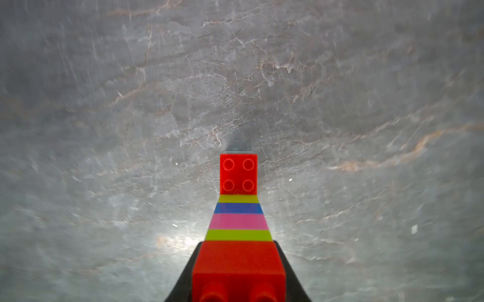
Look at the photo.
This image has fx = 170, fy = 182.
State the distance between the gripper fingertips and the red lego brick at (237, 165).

Around 0.060 m to the red lego brick at (237, 165).

